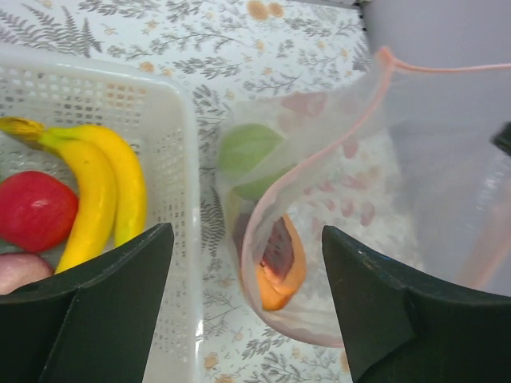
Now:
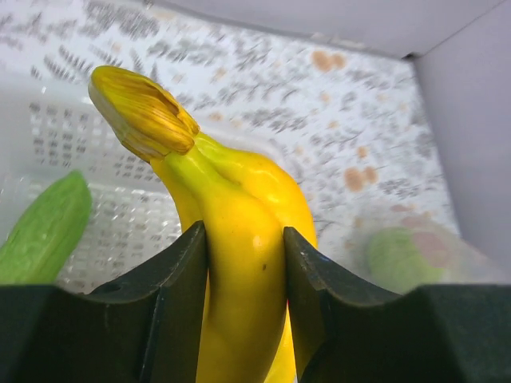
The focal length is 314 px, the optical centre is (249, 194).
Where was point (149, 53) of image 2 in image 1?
[80, 8]
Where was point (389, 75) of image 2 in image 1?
[331, 22]
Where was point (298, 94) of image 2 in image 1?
[231, 42]
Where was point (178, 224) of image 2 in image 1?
hidden
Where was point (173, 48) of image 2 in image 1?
[104, 3]
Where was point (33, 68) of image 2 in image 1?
out of view
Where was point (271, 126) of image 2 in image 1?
[204, 73]
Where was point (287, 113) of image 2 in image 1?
[219, 62]
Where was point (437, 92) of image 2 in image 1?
[383, 37]
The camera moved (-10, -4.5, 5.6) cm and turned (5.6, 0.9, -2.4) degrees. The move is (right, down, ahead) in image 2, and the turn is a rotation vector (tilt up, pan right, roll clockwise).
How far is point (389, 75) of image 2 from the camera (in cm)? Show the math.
In image 1: (331, 22)
Lens distortion: small
With the camera's turn undone = (331, 22) rotated by (-5.6, -0.9, 2.4) degrees = (328, 64)
Parallax in x = 328 - 389 = -61 px
Pixels from centre = 328 - 249 = 79 px
Depth = (focal length * move right - pixels from centre * move ahead) / parallax = (314 * (-10) - 79 * 5.6) / (-61) = (-3140 - 442.4) / (-61) = -3582.4 / (-61) = 58.7 cm
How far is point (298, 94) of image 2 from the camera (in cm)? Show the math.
In image 1: (231, 42)
Lens distortion: small
With the camera's turn undone = (231, 42) rotated by (-5.6, -0.9, 2.4) degrees = (232, 77)
Parallax in x = 232 - 298 = -66 px
Pixels from centre = 232 - 249 = -17 px
Depth = (focal length * move right - pixels from centre * move ahead) / parallax = (314 * (-10) - (-17) * 5.6) / (-66) = (-3140 - (-95.2)) / (-66) = -3044.8 / (-66) = 46.1 cm
